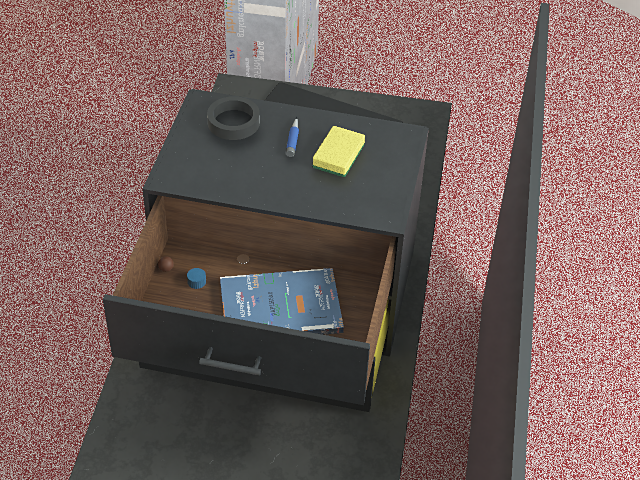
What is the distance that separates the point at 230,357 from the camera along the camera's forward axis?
6.491 ft

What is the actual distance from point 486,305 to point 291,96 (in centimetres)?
78.2

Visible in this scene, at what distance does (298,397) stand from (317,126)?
0.520m

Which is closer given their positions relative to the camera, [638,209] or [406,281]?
[406,281]

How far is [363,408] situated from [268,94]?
0.967m

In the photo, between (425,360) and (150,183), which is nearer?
(150,183)

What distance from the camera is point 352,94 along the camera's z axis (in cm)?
285.7

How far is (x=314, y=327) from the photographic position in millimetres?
2088

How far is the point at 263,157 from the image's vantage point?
2174 mm

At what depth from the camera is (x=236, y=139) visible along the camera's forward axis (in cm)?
220.6

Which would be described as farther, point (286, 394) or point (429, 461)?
point (429, 461)

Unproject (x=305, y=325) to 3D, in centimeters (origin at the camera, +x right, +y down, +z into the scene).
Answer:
(-2.6, 15.4, 209.0)

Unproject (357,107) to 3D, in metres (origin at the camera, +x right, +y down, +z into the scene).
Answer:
(0.090, -0.320, 2.804)

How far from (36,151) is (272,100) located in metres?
1.228

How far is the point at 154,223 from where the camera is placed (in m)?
2.137

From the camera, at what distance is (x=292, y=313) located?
2.109 meters

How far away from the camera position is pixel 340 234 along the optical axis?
2139mm

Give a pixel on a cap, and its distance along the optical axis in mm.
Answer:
(196, 278), 2156 mm
